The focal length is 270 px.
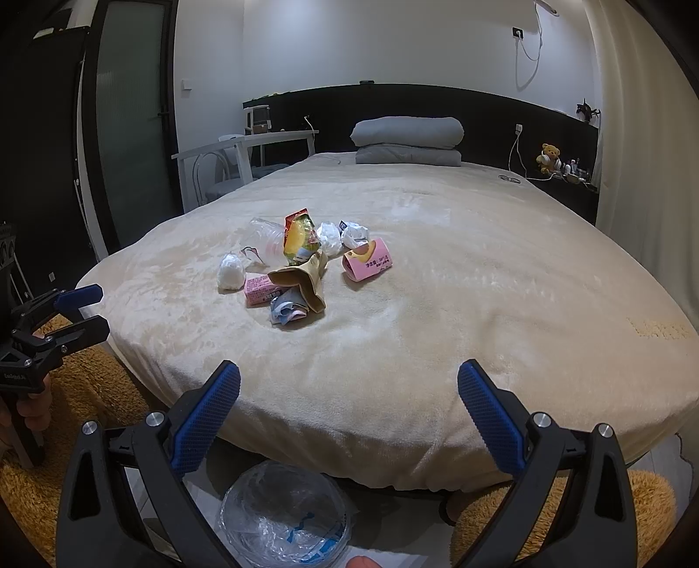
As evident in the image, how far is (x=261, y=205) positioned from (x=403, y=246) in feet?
1.454

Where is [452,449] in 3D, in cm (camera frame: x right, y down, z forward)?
(9.7, 14.5, 19.9)

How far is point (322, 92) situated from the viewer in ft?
5.535

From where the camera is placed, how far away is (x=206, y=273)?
41.5cm

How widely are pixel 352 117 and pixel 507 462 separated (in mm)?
2169

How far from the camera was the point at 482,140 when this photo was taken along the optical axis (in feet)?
5.089

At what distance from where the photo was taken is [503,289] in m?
0.341

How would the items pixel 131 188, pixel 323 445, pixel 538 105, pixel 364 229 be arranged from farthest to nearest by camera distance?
pixel 538 105, pixel 131 188, pixel 364 229, pixel 323 445

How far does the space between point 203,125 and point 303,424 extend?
2.128m

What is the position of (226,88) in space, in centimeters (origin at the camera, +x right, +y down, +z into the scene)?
(-98.8, -167.9, 159.2)

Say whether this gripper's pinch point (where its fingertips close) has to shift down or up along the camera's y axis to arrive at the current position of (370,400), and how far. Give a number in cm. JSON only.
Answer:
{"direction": "down", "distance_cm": 6.3}

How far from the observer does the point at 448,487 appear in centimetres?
22.6

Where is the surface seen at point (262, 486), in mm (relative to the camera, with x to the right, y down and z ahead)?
(-178, 419, 440)

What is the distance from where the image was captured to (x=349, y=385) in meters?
0.242

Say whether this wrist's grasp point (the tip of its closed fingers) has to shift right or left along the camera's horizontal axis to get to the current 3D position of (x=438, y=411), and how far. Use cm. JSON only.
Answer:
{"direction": "right", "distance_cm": 8.1}

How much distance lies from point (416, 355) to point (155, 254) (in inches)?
22.39

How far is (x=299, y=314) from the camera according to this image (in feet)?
0.992

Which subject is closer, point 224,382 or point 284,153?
point 224,382

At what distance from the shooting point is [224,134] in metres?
1.773

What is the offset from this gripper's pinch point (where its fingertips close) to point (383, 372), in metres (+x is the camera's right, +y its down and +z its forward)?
(0.035, 0.043, 0.118)

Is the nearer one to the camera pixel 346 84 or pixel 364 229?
pixel 364 229

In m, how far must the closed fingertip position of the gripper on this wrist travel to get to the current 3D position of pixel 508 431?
0.082

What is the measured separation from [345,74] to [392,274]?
206.6 cm

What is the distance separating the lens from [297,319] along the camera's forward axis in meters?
0.320

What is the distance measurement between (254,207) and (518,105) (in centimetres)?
201.7

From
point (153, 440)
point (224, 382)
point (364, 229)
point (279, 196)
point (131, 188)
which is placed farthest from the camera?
point (131, 188)

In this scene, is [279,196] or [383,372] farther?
[279,196]
